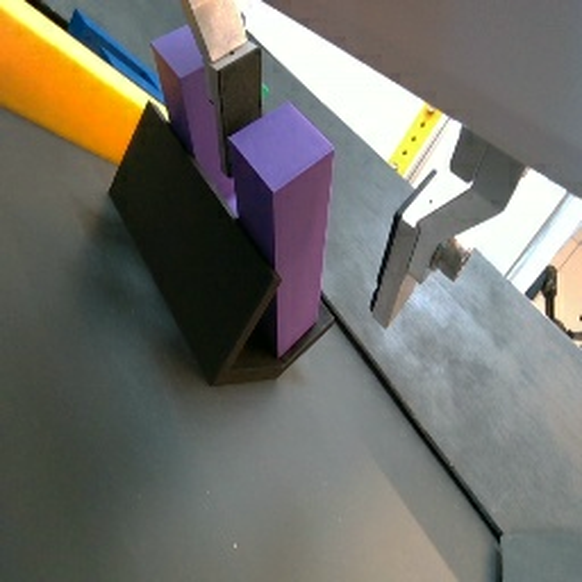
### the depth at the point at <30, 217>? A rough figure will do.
15cm

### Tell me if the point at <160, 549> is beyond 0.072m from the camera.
yes

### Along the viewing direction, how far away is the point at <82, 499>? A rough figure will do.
9cm

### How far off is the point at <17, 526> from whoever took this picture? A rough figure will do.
8cm

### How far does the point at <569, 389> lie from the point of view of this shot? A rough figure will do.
35cm

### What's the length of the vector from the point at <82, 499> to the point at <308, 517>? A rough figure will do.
9cm

